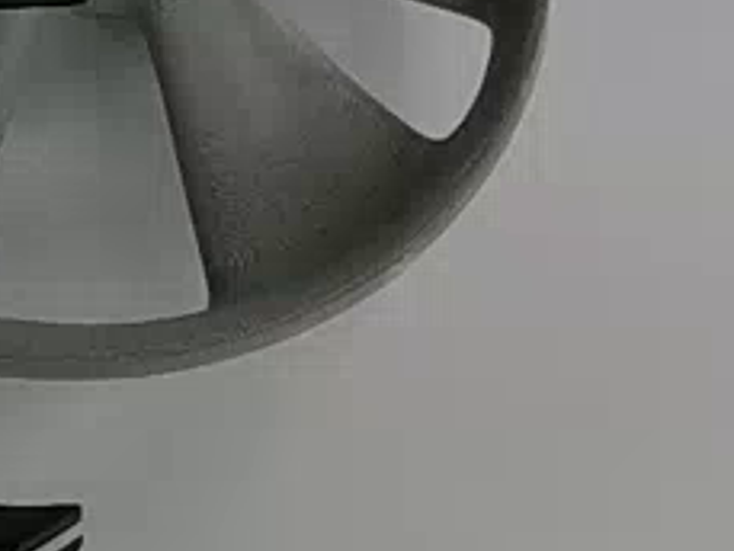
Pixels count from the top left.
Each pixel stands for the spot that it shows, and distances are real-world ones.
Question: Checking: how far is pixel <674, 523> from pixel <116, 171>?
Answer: ~29.8 cm

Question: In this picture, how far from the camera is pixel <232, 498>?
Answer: Pixel <232, 498> sits about 29.7 cm away.

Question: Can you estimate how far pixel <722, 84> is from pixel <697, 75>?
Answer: Around 1.4 cm, point to point.

